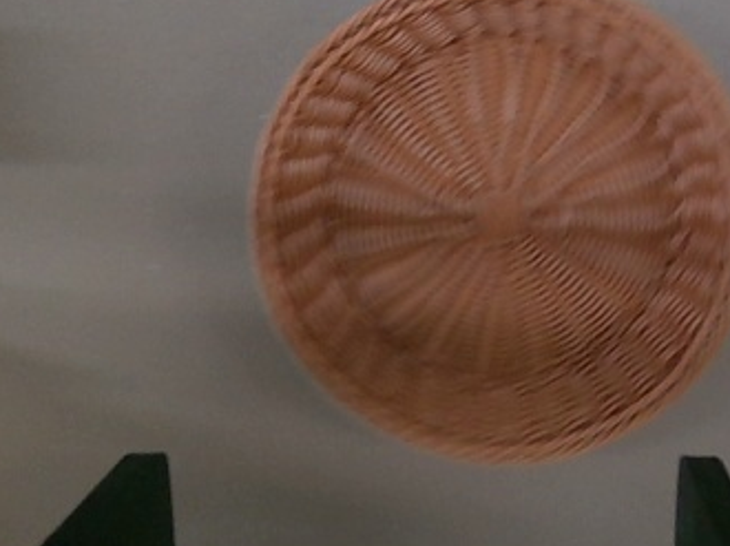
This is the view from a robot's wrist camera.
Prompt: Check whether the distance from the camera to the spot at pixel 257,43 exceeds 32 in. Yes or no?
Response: no

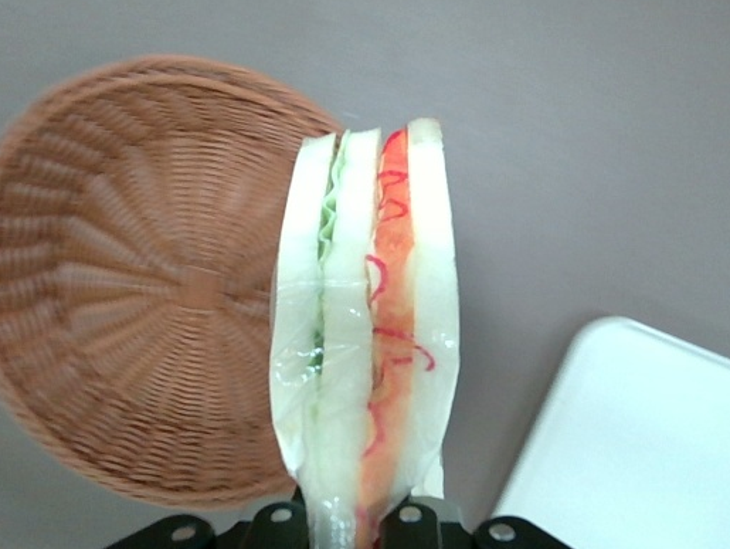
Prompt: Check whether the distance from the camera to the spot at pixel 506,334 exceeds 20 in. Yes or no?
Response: no

